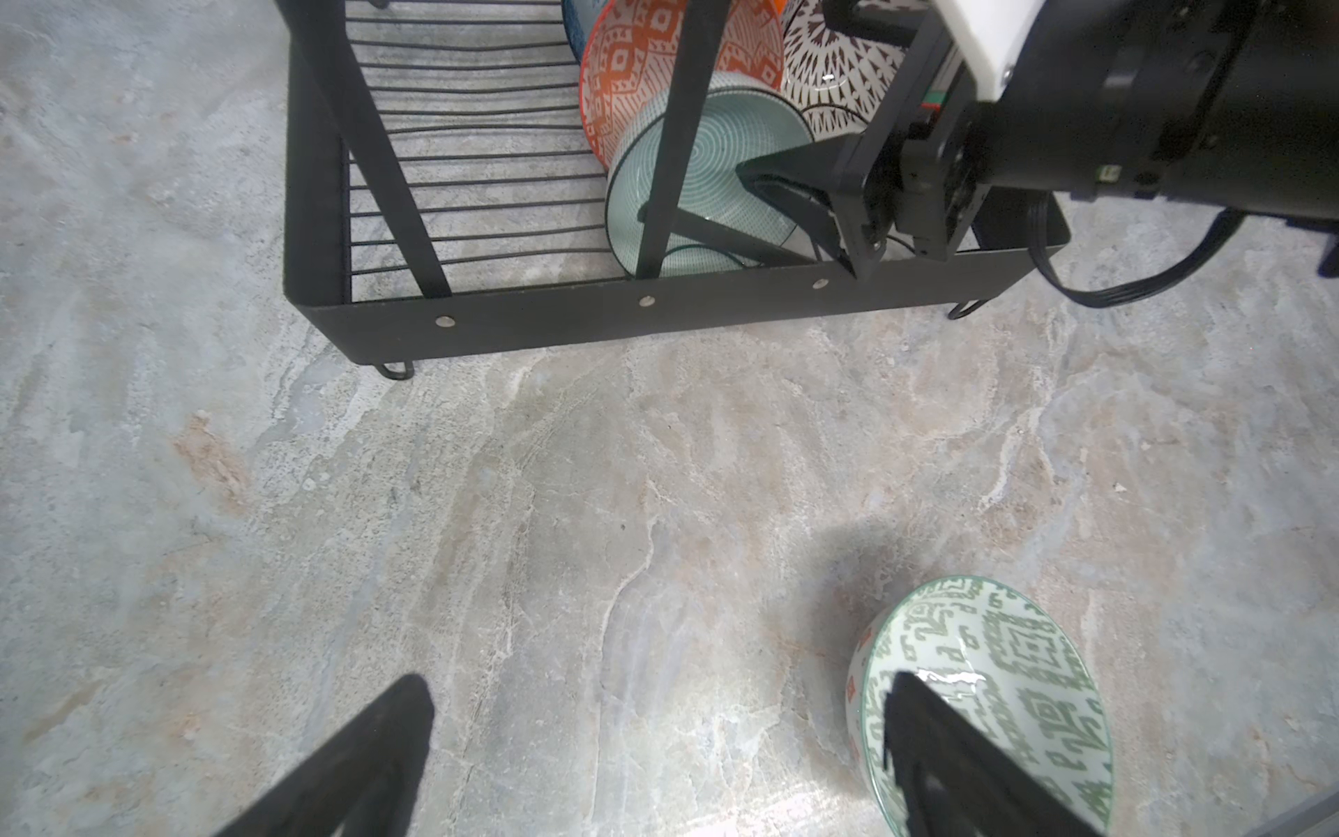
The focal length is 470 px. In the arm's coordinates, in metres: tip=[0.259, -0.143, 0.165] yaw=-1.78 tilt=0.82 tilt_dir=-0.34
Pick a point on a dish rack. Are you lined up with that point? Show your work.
Dish rack: pixel (439, 286)
Where the gripper would land if it went straight down: (611, 644)
Error right in the picture ≈ -0.082 m
Error up in the picture ≈ 0.138 m
Picture right, in the arm's axes = (cos(yaw), sin(yaw)) = (cos(-1.78), sin(-1.78)) = (-0.208, -0.978)
Picture up, in the arm's axes = (-sin(yaw), cos(yaw)) = (0.978, -0.208)
Move = error right × picture right + error up × picture up = -0.082 × (-0.208, -0.978) + 0.138 × (0.978, -0.208) = (0.152, 0.051) m
Goal = tip + move = (0.259, -0.143) + (0.152, 0.051) = (0.411, -0.092) m
Distance to move = √(0.152² + 0.051²) = 0.160 m
Lined up (within 0.02 m)? 0.160 ≥ 0.02, so no
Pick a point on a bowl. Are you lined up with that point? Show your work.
Bowl: pixel (964, 632)
Where the gripper would land if it went straight down: (611, 644)
Error right in the picture ≈ 0.184 m
Error up in the picture ≈ 0.004 m
Picture right, in the arm's axes = (cos(yaw), sin(yaw)) = (cos(-1.78), sin(-1.78)) = (-0.208, -0.978)
Picture up, in the arm's axes = (-sin(yaw), cos(yaw)) = (0.978, -0.208)
Move = error right × picture right + error up × picture up = 0.184 × (-0.208, -0.978) + 0.004 × (0.978, -0.208) = (-0.034, -0.181) m
Goal = tip + move = (0.259, -0.143) + (-0.034, -0.181) = (0.225, -0.324) m
Distance to move = √((-0.034)² + (-0.181)²) = 0.184 m
Lined up (within 0.02 m)? 0.184 ≥ 0.02, so no
